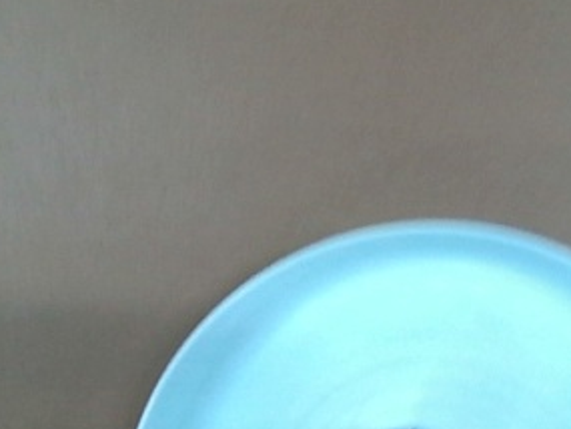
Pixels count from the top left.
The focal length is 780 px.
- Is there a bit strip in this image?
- no
- At which pixel can you see a round pale-blue plate, and how far away, in m?
- (305, 329), 0.240 m
- Work out how far the spot at (431, 297) is from the camera's viewpoint.
- 0.234 m
- distance camera the spot at (309, 159)
- 0.247 m
